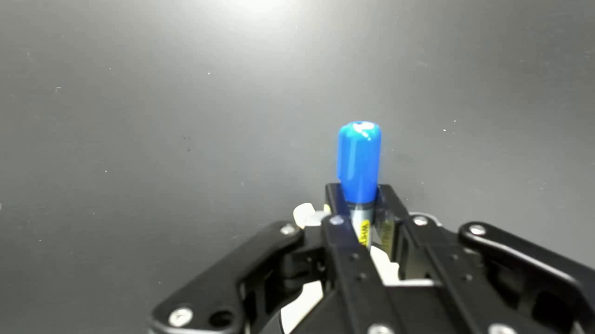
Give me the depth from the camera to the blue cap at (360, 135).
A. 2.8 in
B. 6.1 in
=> B
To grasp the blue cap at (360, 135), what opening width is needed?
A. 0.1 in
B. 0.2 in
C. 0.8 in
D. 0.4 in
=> C
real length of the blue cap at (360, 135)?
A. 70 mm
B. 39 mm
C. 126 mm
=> B
